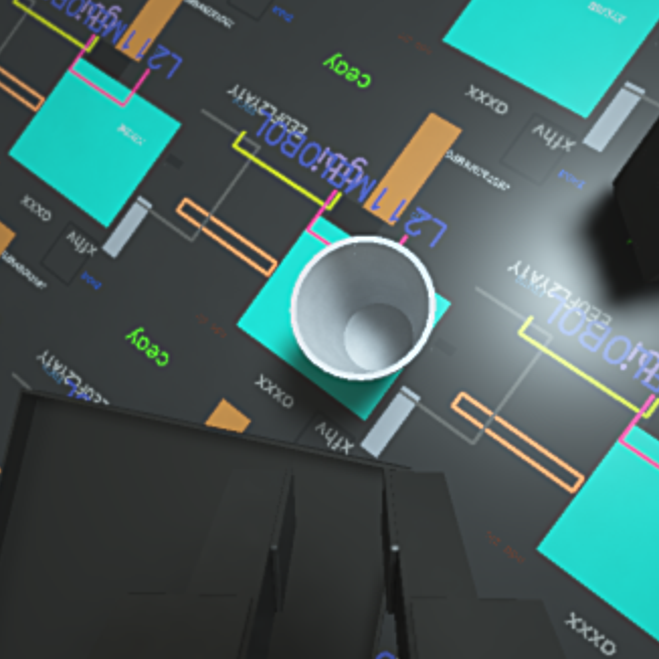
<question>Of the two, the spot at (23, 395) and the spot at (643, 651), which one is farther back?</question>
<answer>spot at (23, 395)</answer>
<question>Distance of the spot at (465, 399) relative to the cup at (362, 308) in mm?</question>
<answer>95</answer>
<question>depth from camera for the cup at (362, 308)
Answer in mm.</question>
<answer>351</answer>
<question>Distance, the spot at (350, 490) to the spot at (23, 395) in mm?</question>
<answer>256</answer>
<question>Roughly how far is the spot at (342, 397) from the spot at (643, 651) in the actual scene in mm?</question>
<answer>244</answer>
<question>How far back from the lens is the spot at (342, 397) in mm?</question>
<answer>344</answer>
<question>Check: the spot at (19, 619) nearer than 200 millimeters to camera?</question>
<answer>no</answer>
